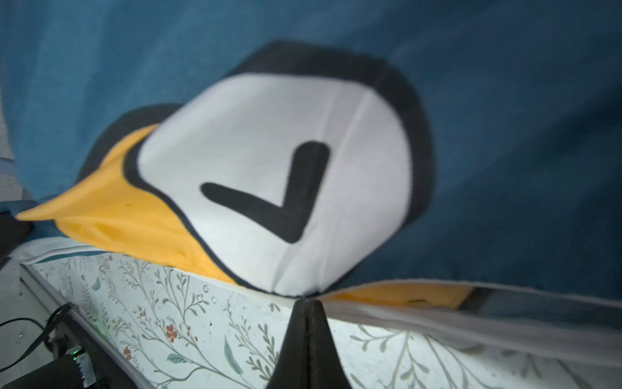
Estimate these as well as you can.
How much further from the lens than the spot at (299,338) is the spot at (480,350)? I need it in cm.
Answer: Approximately 3 centimetres.
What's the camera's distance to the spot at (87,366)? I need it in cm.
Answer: Looks like 25 centimetres.
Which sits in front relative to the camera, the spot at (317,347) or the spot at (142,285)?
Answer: Pretty sure it's the spot at (317,347).
